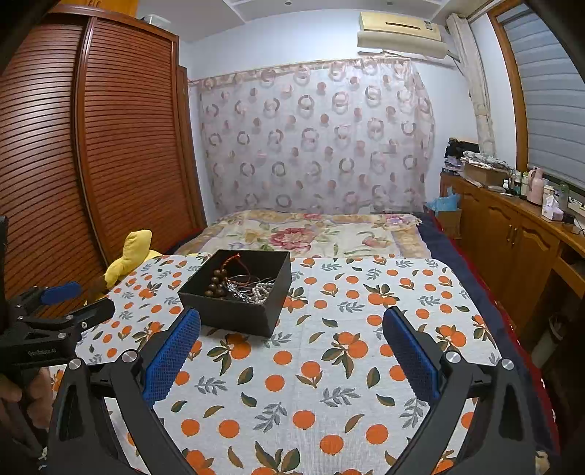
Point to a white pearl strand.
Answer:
[261,292]

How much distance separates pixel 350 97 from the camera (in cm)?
167.2

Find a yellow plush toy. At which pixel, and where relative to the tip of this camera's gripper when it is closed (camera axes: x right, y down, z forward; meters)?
(128, 259), offset (-0.507, 0.003, 0.440)

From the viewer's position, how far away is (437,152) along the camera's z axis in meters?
1.717

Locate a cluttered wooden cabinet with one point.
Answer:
(512,225)

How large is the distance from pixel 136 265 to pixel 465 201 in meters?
2.107

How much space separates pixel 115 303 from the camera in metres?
0.336

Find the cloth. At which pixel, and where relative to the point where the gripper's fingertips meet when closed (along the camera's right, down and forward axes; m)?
[329,365], offset (0.041, 0.095, 0.093)

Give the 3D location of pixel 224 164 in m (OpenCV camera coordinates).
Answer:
(-0.684, -0.841, 2.146)

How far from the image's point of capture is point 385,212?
6.793 ft

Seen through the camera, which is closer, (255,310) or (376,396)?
(376,396)

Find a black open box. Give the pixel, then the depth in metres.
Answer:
[233, 310], 0.258 metres

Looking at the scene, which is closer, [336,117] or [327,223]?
[327,223]

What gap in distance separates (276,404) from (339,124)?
2117 millimetres

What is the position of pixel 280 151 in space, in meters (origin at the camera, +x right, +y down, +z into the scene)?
(-0.103, -0.909, 2.010)

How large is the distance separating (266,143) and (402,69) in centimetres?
153.4

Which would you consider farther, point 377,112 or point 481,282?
point 377,112

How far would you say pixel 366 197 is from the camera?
6.757 ft

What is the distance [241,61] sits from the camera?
1658 mm

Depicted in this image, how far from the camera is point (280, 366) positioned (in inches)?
8.94

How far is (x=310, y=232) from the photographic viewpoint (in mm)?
1272

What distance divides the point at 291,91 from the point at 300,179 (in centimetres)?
88.6
